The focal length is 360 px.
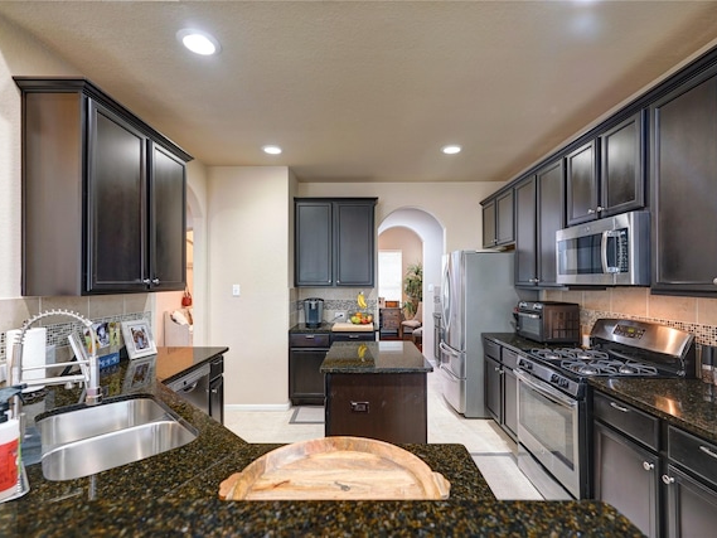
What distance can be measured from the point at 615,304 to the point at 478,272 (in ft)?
4.05

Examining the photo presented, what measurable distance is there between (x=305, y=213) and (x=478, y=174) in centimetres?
213

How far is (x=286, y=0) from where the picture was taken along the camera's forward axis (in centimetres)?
157

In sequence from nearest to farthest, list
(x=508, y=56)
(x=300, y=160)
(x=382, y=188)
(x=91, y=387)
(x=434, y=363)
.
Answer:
(x=91, y=387), (x=508, y=56), (x=300, y=160), (x=382, y=188), (x=434, y=363)

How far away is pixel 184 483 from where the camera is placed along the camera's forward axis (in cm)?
93

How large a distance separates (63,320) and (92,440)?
86 cm

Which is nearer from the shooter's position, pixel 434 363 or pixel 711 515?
pixel 711 515

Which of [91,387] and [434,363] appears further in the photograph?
[434,363]

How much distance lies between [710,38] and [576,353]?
77.5 inches

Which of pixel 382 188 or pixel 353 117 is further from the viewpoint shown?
pixel 382 188

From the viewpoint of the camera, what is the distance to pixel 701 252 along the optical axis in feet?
5.41

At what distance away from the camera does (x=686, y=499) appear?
141cm

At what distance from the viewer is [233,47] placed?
1.89 m

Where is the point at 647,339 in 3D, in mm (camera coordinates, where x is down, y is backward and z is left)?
(446, -2224, -1825)

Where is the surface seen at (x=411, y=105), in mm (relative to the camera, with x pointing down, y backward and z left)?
(-1155, -2506, -374)

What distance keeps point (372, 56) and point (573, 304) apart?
2.59m

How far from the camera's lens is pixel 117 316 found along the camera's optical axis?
244cm

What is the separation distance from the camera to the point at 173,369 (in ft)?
6.99

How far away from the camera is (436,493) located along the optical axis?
0.83 meters

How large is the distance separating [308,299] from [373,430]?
243 cm

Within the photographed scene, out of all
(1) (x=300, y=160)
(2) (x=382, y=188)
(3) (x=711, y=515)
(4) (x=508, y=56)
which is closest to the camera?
(3) (x=711, y=515)

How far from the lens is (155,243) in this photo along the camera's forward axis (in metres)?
2.32

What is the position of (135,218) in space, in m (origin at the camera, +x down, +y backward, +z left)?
(-0.30, -2.11, 1.31)
